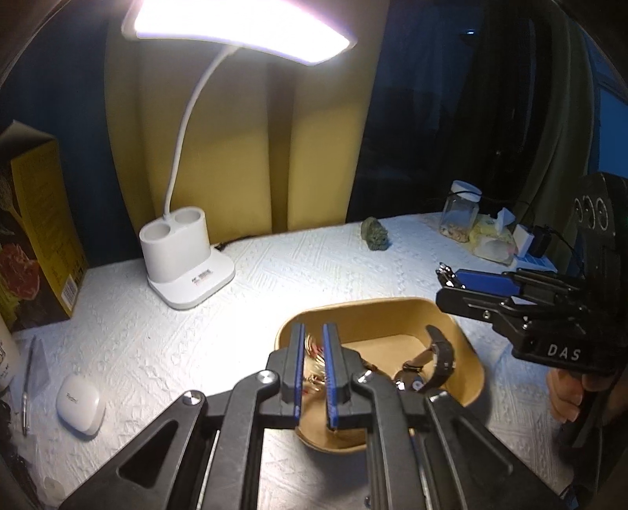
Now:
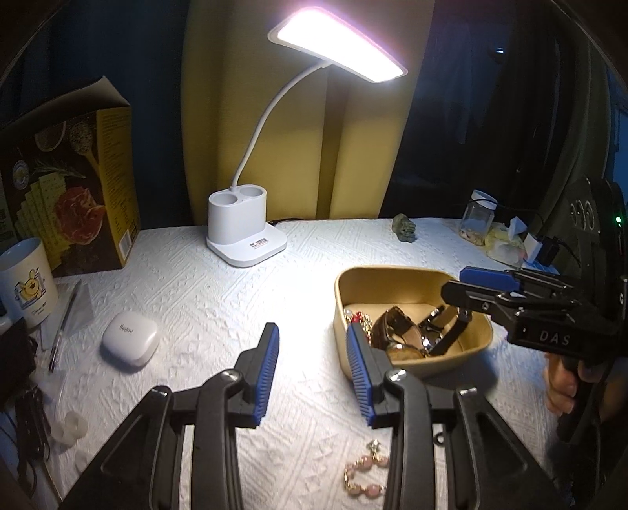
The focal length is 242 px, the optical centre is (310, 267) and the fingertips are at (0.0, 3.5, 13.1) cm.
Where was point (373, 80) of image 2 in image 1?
[310, 61]
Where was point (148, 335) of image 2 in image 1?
[92, 403]
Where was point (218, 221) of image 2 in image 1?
[153, 258]
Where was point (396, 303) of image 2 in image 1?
[366, 340]
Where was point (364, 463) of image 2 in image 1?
out of view
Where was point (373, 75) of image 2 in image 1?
[307, 53]
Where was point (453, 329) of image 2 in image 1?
[434, 378]
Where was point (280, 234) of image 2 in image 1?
[226, 261]
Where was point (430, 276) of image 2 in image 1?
[406, 305]
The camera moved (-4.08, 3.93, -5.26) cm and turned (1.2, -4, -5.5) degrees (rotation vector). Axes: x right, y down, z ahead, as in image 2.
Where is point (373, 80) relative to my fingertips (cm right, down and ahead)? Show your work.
Same point in image 1: (310, 61)
Lens distortion: too large to triangulate
Estimated depth: about 19.0 cm
Right of the camera: about 6.6 cm
Down from the camera: about -19.7 cm
From the fingertips = (right, down, depth) - fingertips = (6.6, -19.7, 19.0) - (0.0, 3.5, 13.1) = (6.6, -23.2, 5.9) cm
If I closed now, would that point be between the fingertips? no
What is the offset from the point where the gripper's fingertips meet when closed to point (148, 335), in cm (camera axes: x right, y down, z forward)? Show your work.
Same point in image 1: (92, 403)
Lens distortion: too large to triangulate
Estimated depth: about 17.7 cm
Right of the camera: about -14.7 cm
Down from the camera: about 6.1 cm
From the fingertips = (right, down, depth) - fingertips = (-14.7, 6.1, 17.7) - (0.0, 3.5, 13.1) = (-14.7, 2.6, 4.6) cm
If I closed now, would that point be between the fingertips? no
